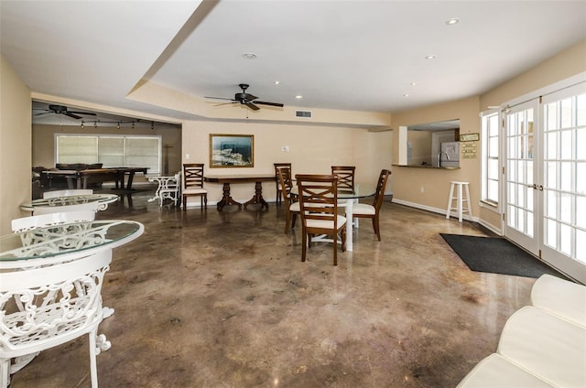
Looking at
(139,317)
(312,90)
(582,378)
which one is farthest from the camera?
(312,90)

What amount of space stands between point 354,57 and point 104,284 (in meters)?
3.56

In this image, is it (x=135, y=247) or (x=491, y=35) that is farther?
(x=135, y=247)

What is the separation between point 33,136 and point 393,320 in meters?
12.7

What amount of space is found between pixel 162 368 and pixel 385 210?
5761 millimetres

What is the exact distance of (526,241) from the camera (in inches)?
146

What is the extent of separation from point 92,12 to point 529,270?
438cm

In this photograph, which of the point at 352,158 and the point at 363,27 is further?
the point at 352,158

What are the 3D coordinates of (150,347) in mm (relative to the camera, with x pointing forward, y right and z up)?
(1831, -894, -963)

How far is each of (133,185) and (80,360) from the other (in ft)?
35.7

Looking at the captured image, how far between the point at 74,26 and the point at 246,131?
5317 mm

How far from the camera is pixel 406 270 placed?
121 inches

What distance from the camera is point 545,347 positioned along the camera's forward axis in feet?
3.71

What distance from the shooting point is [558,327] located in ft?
4.12

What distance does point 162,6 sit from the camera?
1676 mm

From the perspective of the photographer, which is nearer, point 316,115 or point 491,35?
point 491,35

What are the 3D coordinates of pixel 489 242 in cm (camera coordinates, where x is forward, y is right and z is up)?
(411, 277, -69)

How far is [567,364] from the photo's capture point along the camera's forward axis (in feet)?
3.40

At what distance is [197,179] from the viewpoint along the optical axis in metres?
6.62

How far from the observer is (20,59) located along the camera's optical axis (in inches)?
96.3

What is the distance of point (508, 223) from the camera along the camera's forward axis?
4277 mm

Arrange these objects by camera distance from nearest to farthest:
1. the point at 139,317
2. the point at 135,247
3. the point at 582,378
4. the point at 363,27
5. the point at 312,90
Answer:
1. the point at 582,378
2. the point at 139,317
3. the point at 363,27
4. the point at 135,247
5. the point at 312,90

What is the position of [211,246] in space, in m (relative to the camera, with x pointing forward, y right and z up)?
(3.93, -1.11, -0.71)
